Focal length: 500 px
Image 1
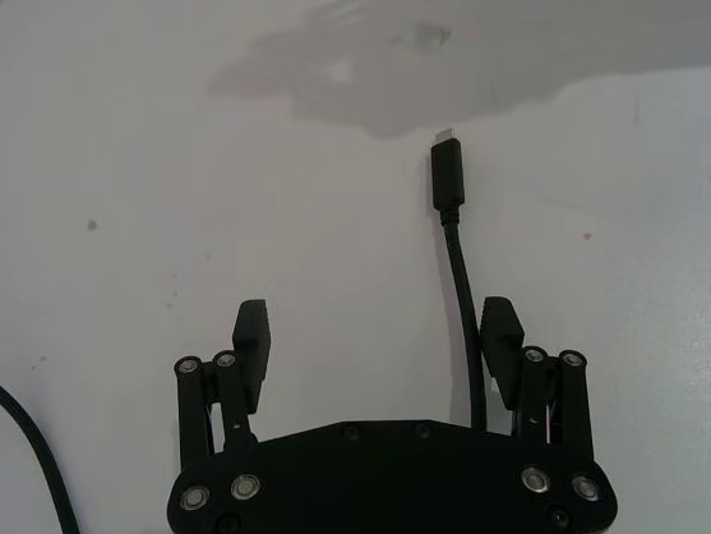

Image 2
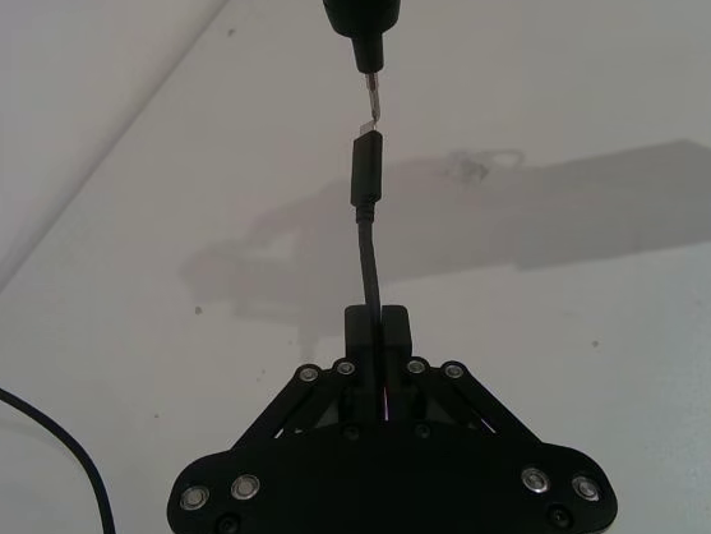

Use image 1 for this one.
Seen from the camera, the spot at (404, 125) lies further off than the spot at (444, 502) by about 13.0 cm.
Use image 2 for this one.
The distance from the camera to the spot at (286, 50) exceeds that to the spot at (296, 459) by 31.4 cm.
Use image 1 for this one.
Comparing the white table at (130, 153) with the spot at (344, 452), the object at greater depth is the white table at (130, 153).
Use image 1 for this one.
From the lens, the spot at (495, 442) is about 10.8 cm away.
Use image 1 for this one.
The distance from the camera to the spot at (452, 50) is 23.2 cm.
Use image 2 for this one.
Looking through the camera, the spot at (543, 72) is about 32.0 cm away.
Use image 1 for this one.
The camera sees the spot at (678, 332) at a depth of 16.8 cm.
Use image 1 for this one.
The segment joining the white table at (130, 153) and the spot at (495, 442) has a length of 24.5 cm.
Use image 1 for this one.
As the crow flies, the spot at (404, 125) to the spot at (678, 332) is 13.6 cm.
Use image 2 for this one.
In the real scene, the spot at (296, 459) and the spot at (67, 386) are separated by 30.5 cm, point to point.
